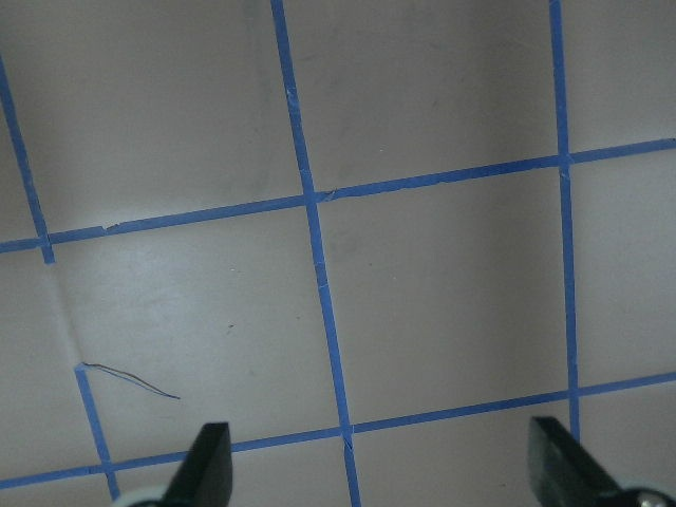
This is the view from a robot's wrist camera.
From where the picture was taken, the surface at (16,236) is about 44.6 centimetres away.
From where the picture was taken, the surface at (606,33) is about 43.3 centimetres away.
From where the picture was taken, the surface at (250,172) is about 44.4 centimetres away.
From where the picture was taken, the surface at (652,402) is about 51.7 centimetres away.
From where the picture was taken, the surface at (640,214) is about 47.1 centimetres away.
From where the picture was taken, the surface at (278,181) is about 44.7 centimetres away.
